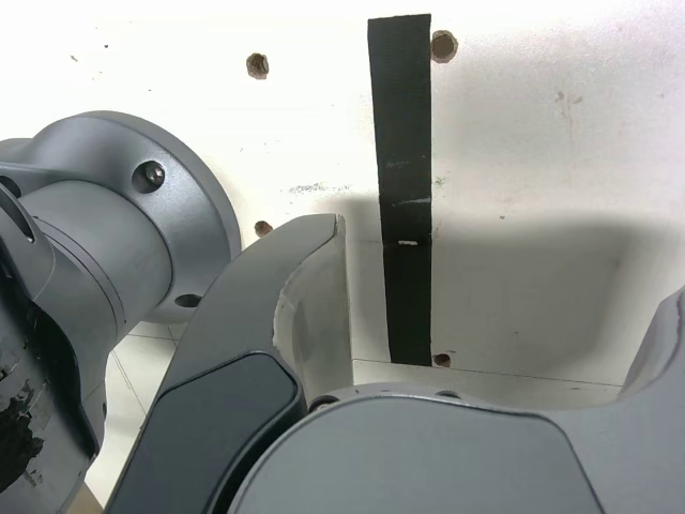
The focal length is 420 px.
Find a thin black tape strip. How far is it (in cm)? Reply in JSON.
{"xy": [400, 192], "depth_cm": 16.1}
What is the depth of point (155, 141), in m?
0.16
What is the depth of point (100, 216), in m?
0.15
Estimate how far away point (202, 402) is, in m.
0.07
